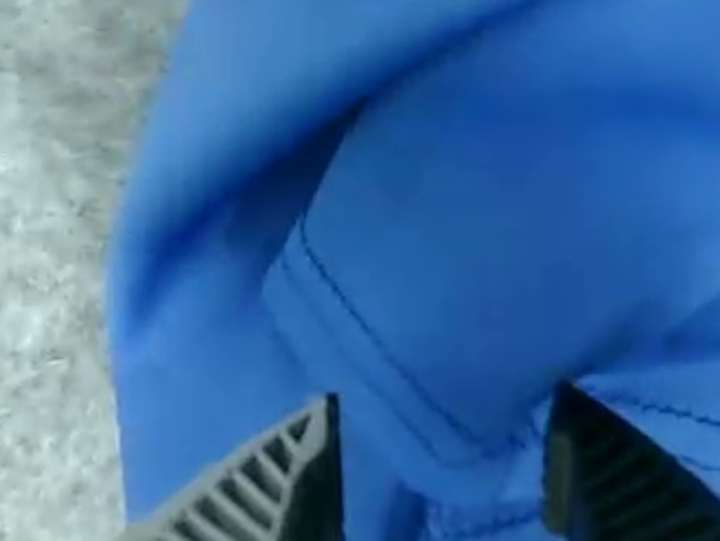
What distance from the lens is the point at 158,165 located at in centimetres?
15.7

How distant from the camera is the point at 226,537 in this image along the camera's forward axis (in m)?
0.101

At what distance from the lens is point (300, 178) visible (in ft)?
0.515

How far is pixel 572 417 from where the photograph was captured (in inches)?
4.80

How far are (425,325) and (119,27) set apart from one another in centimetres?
7.4

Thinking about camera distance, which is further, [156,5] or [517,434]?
[156,5]

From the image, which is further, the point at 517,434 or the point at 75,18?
the point at 75,18

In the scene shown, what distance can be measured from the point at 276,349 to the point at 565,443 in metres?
0.058

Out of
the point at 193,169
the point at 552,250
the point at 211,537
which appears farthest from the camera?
the point at 193,169

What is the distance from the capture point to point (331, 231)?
14.3cm

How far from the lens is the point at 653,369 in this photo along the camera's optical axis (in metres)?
0.140

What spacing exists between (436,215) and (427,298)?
1.2 cm

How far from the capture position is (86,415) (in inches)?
6.90

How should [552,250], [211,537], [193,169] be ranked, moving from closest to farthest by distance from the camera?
[211,537], [552,250], [193,169]

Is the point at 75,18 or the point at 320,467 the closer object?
the point at 320,467

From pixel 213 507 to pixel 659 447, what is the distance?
51 millimetres

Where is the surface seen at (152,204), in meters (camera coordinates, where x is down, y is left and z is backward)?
(-0.010, 0.033, -0.158)

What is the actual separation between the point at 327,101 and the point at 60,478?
0.278 feet

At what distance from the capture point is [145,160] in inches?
6.29

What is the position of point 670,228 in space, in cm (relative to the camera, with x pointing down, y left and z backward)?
(-0.5, -4.0, -12.6)

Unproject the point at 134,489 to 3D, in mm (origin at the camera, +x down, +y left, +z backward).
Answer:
(37, 38, -169)

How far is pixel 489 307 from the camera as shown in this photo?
13.5 cm

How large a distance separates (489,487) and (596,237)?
0.134 ft
